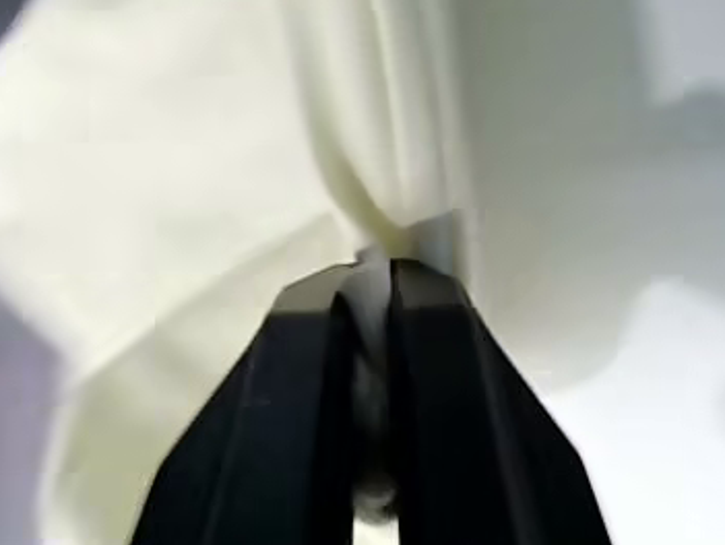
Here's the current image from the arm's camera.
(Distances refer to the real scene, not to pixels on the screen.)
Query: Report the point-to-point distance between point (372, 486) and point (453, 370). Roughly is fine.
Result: About 2 cm
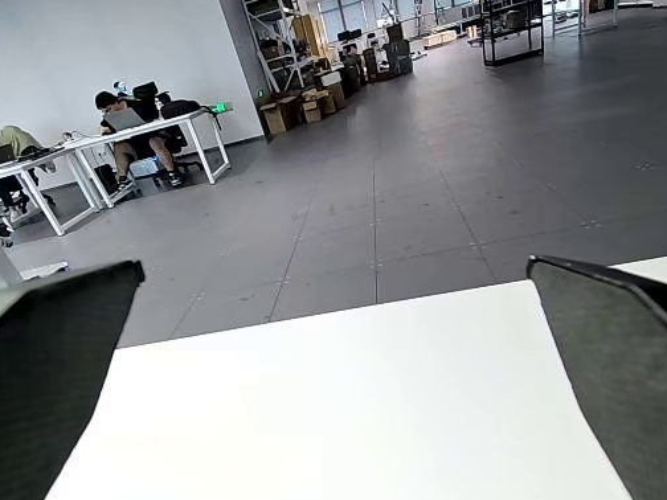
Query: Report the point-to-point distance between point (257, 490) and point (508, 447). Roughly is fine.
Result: About 20 cm
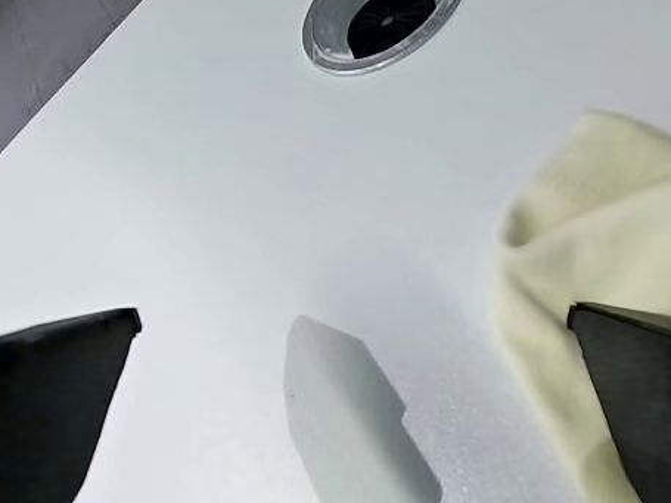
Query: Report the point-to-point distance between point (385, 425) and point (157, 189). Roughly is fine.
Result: About 15 cm
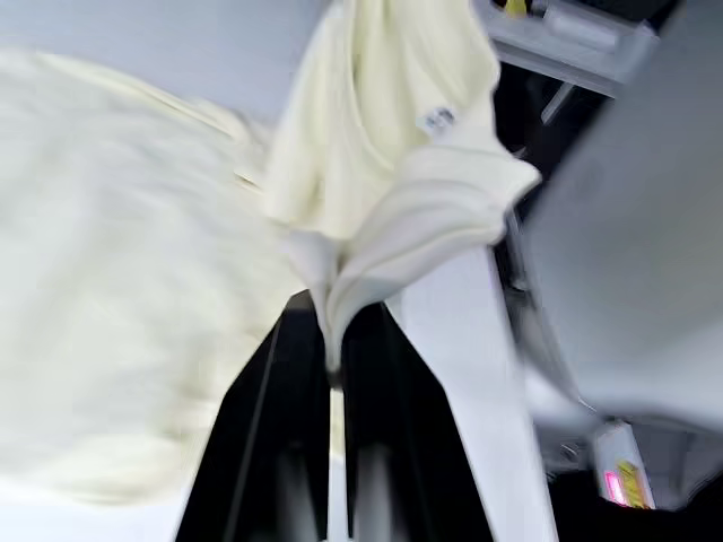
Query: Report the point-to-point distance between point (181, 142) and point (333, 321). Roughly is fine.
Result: About 29 cm
